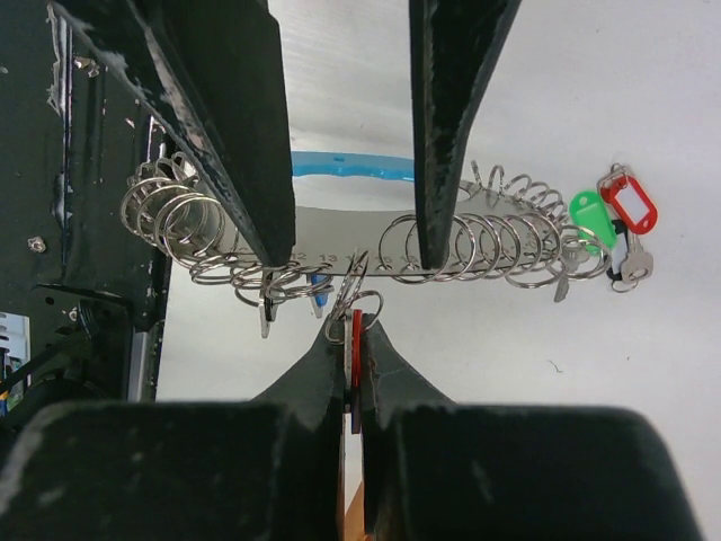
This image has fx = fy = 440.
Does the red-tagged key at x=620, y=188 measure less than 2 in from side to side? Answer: Yes
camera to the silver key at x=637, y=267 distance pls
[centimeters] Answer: Somewhere near 31.6 cm.
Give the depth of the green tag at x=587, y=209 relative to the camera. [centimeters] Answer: Around 29.9 cm.
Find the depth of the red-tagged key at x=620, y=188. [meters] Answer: About 0.289 m.
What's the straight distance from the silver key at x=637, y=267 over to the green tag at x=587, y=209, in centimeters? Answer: About 6.3 cm apart.
